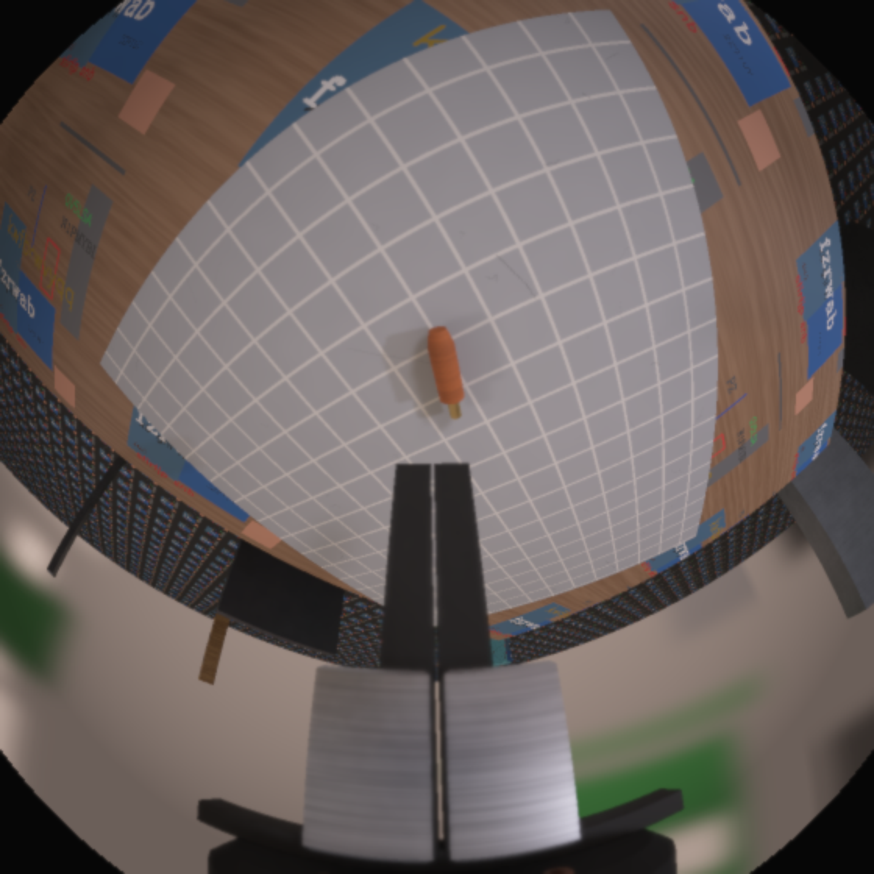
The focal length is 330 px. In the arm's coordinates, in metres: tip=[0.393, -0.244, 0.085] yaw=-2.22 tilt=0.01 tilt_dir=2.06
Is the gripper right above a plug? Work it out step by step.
Plug: pixel (445, 369)
Where the gripper would land: (431, 384)
Offset right in the image ~ 0.006 m
Offset up in the image ~ 0.013 m
Image right, in the arm's axes = (cos(yaw), sin(yaw)) = (cos(-2.22), sin(-2.22)) = (-0.605, -0.797)
Image up, in the arm's axes = (-sin(yaw), cos(yaw)) = (0.797, -0.605)
Move = offset right * image right + offset up * image up = 0.006 * (-0.605, -0.797) + 0.013 * (0.797, -0.605) = (0.007, -0.013) m
New position = tip + move = (0.393, -0.244) + (0.007, -0.013) = (0.400, -0.257) m
Length of the move = sqrt(0.007**2 + (-0.013)**2) = 0.015 m
Lined up (within 0.02 m)? 0.015 < 0.02, so yes
